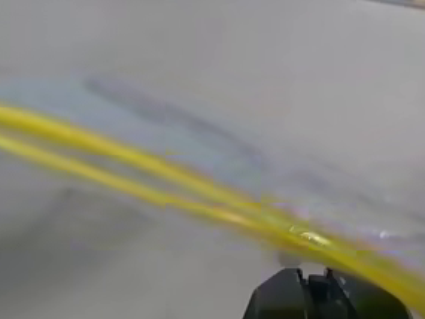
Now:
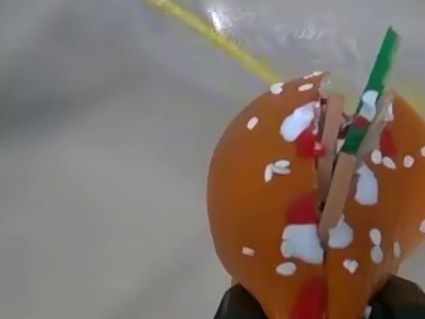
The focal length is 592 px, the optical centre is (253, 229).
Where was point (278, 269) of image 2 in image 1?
moved
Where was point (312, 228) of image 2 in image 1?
moved
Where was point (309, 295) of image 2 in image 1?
moved
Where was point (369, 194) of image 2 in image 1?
moved
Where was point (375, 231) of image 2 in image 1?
moved
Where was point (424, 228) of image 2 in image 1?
moved
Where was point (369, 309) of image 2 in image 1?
on the gripper
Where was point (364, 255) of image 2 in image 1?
moved
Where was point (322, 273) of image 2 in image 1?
moved
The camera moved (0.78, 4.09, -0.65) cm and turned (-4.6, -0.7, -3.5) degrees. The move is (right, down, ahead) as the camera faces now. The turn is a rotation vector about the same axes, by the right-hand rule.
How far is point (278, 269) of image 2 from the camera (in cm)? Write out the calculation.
Same point in image 1: it moved, so can't triangulate
Depth by eye ≈ 7.5 cm
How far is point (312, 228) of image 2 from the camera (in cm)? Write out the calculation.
Same point in image 1: it moved, so can't triangulate
Depth by eye ≈ 7.5 cm
